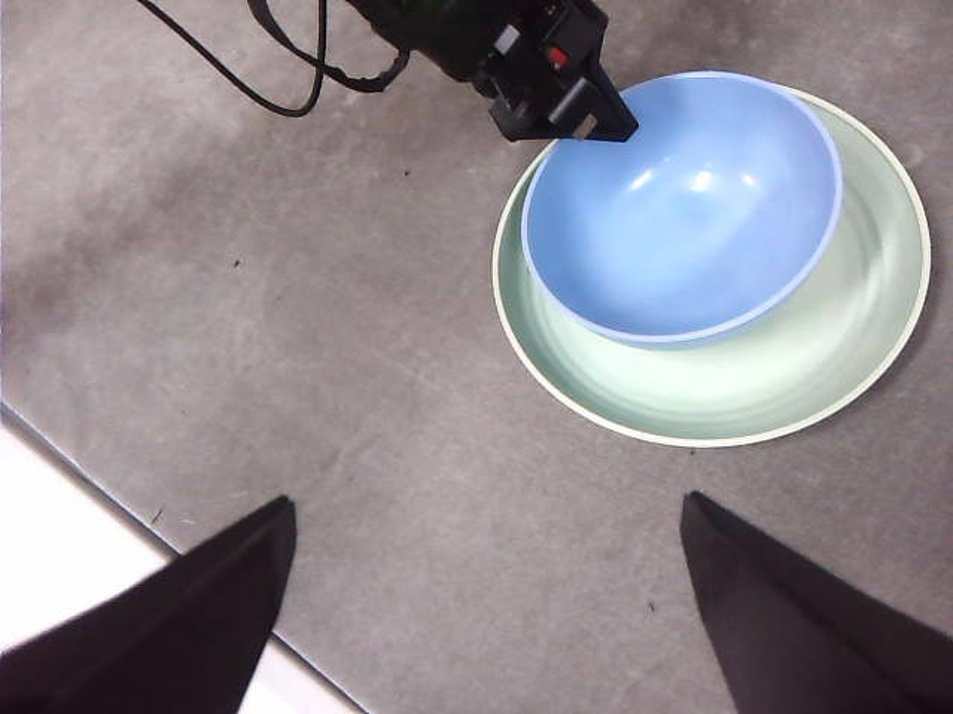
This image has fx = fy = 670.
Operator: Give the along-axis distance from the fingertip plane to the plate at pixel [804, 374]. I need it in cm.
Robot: 18.2 cm
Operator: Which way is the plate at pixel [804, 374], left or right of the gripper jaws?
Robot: Right
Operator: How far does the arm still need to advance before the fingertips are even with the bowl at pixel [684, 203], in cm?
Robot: 25.2 cm
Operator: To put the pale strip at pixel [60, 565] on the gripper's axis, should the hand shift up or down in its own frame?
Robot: Down
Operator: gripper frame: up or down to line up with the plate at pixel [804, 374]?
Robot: Down
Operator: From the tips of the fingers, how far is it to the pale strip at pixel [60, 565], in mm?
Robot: 356 mm
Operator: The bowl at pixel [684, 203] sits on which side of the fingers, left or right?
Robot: Right
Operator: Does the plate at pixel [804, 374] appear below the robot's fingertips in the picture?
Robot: No
